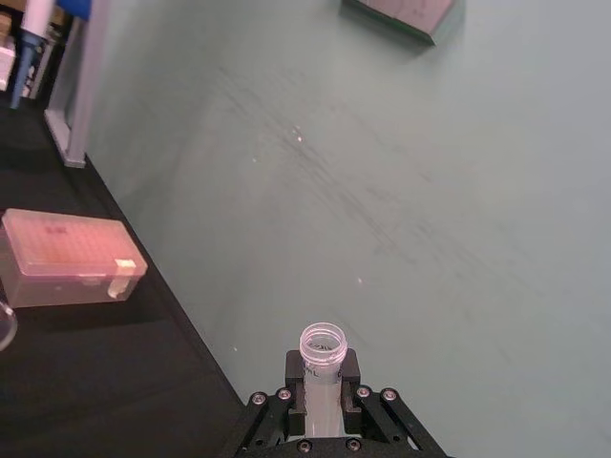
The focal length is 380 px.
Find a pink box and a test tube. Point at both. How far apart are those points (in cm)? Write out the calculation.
Pink box: pixel (58, 258), depth ≈ 34.8 cm
Test tube: pixel (323, 345), depth ≈ 15.0 cm
Offset in the image plane ≈ 23.8 cm
Depth offset = 34.8 − 15.0 = 19.8 cm
Distance = √(offset in the image plane² + depth offset²) = √(23.8² + 19.8²) = 31.0 cm
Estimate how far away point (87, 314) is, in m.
0.381
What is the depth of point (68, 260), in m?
0.353
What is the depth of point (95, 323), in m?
0.380
